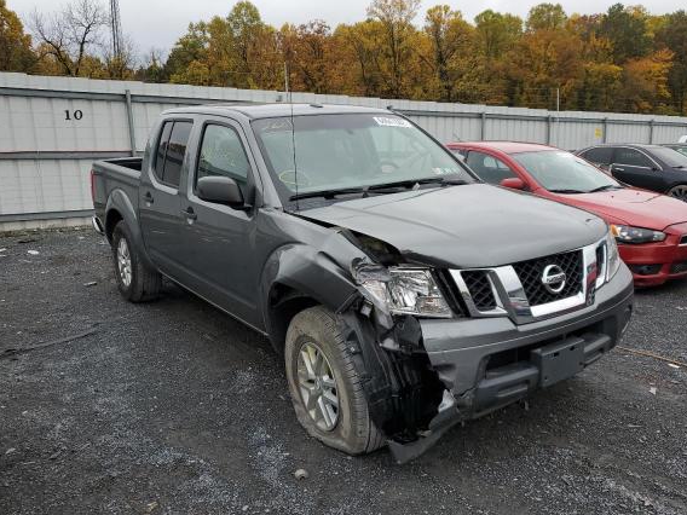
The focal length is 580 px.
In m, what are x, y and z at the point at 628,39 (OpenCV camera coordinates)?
(31.52, -24.16, 64.76)

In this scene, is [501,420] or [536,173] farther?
[536,173]

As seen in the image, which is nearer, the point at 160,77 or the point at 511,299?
the point at 511,299

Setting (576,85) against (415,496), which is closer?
(415,496)

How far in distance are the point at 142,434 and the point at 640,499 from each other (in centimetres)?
270

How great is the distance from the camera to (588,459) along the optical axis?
3.09m

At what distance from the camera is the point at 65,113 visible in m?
11.1

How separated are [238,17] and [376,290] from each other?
193 ft

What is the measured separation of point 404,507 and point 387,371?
2.13 feet

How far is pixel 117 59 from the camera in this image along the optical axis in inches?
1627

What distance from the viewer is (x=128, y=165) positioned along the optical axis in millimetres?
6570

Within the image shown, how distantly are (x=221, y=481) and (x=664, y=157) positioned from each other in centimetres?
1147

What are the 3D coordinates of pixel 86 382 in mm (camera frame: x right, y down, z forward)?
(-1862, 907, 4213)

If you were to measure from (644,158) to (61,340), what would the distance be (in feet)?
35.5

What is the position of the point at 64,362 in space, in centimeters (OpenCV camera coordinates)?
(-221, 83, 461)

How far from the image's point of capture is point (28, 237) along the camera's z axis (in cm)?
1026

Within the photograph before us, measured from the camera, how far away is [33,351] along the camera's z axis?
4855 millimetres

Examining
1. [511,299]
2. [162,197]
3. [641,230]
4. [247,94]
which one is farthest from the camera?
[247,94]

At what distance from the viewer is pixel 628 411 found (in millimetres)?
3611

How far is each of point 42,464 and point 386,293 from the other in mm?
2127

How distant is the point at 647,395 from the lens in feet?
12.5

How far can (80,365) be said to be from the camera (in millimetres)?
4530

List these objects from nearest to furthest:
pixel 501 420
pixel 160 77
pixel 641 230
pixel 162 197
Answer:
1. pixel 501 420
2. pixel 162 197
3. pixel 641 230
4. pixel 160 77
